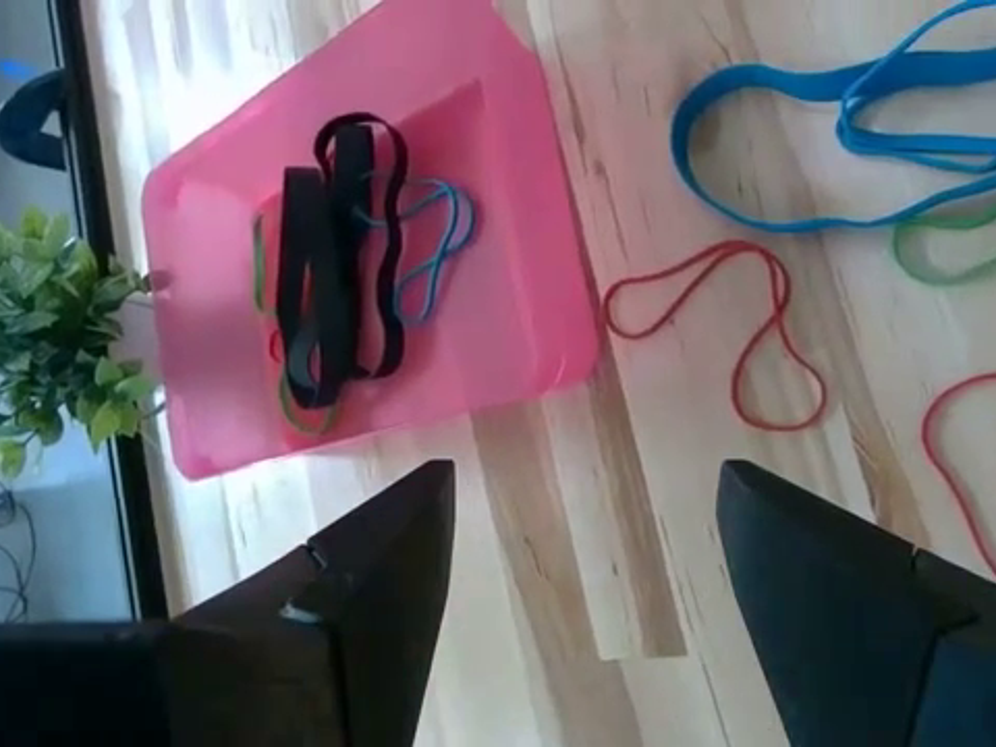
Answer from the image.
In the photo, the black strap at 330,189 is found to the left of the gripper.
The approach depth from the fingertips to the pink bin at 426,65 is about 268 mm.
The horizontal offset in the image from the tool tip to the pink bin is 68 mm to the left.
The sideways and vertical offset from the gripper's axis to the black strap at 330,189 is 127 mm to the left and 27 mm up.
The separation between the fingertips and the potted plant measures 403 mm.
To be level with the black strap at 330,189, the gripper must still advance 288 mm.
